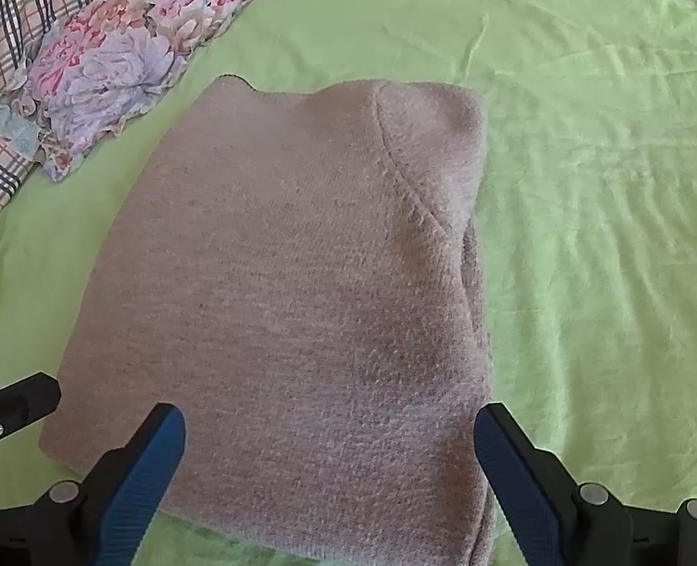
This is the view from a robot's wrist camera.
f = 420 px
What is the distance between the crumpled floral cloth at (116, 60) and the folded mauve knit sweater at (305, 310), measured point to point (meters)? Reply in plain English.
The vector from the crumpled floral cloth at (116, 60) to the folded mauve knit sweater at (305, 310) has a length of 0.558 m.
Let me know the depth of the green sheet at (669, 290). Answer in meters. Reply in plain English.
The camera is separated from the green sheet at (669, 290) by 0.173 m.
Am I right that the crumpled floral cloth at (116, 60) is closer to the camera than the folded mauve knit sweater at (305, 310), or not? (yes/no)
No.
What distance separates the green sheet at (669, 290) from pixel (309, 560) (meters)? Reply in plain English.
The 3D distance between the green sheet at (669, 290) and pixel (309, 560) comes to 0.219 m.
